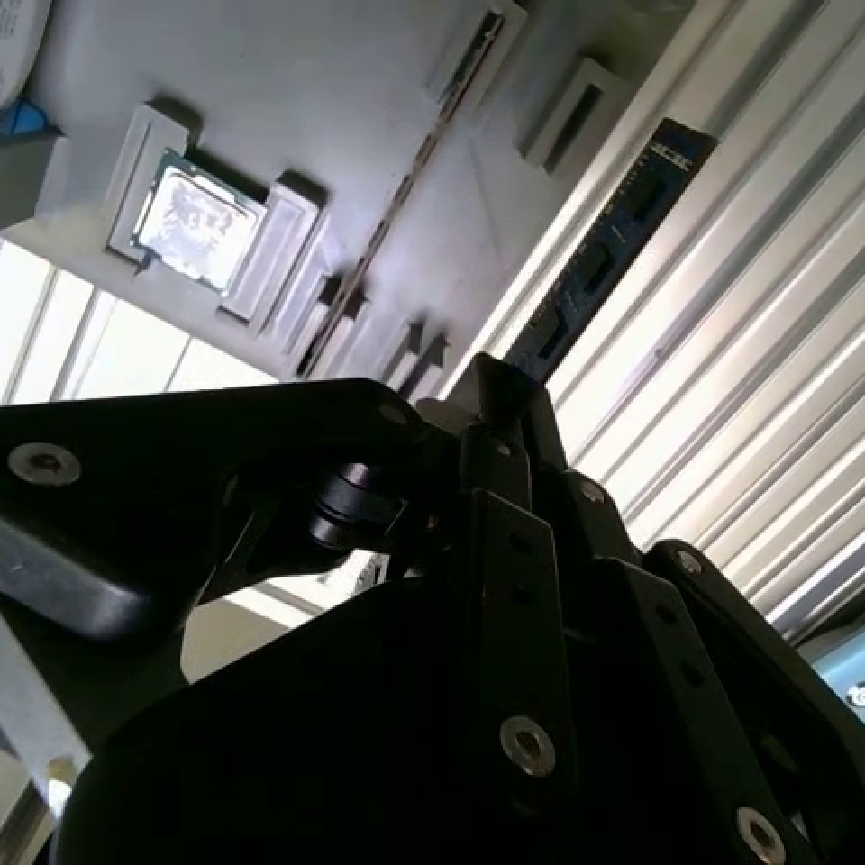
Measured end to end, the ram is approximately 2.3 in.
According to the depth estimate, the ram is 5.7 in from the camera.
